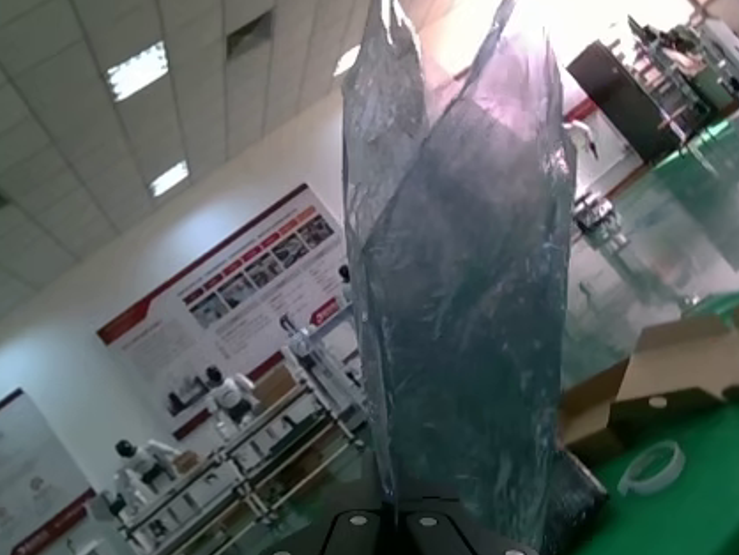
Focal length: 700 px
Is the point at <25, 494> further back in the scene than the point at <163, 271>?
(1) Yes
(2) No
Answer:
(2)
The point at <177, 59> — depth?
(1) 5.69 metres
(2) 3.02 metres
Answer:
(1)
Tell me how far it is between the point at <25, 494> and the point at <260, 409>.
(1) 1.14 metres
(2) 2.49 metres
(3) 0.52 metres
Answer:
(2)
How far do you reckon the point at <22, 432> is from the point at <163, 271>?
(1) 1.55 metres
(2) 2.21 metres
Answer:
(2)
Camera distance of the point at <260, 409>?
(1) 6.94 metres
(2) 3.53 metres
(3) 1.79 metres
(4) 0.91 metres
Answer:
(1)
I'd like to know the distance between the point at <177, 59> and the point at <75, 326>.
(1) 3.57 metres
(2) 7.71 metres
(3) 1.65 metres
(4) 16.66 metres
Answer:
(1)
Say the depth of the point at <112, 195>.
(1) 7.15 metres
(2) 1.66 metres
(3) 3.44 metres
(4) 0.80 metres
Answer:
(1)
